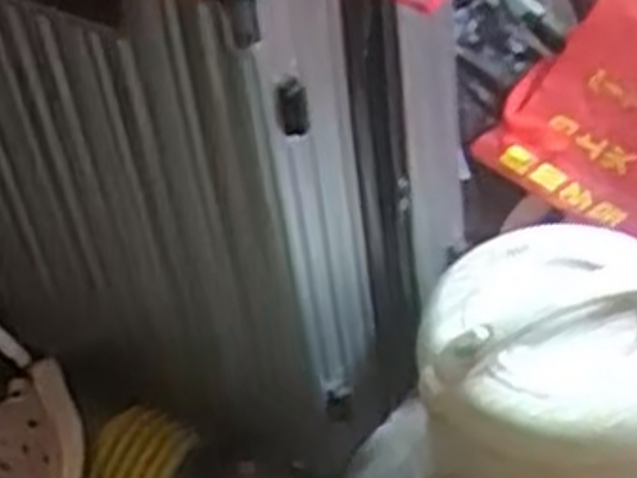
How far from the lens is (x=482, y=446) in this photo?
46.29 inches

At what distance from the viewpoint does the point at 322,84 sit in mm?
994

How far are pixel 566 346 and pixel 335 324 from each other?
7.82 inches

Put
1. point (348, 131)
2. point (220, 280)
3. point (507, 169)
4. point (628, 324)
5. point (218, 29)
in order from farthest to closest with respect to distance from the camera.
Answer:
1. point (507, 169)
2. point (220, 280)
3. point (628, 324)
4. point (348, 131)
5. point (218, 29)

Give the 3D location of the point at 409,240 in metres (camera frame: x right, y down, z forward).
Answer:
(0.082, 0.002, 1.218)

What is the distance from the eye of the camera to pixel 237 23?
3.014ft

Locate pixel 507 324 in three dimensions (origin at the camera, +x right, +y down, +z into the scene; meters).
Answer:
(0.163, 0.073, 1.159)

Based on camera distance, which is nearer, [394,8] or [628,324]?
[394,8]

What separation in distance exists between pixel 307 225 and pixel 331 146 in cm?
7.7

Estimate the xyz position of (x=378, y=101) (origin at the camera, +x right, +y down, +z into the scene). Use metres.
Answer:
(0.048, -0.109, 1.075)

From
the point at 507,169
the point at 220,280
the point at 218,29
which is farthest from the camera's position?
the point at 507,169

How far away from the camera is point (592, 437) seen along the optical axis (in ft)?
3.687

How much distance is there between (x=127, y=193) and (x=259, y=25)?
0.385 metres

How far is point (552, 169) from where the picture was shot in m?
1.461

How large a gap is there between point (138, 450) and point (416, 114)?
0.465 m

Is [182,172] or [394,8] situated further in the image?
[182,172]

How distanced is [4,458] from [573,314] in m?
0.592

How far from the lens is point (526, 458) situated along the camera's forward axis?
1.161m

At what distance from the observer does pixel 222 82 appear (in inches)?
39.50

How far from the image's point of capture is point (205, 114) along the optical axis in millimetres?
1082

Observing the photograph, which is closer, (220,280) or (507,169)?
(220,280)

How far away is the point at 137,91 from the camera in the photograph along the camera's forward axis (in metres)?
1.084

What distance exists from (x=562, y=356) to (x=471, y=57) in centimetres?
47.9
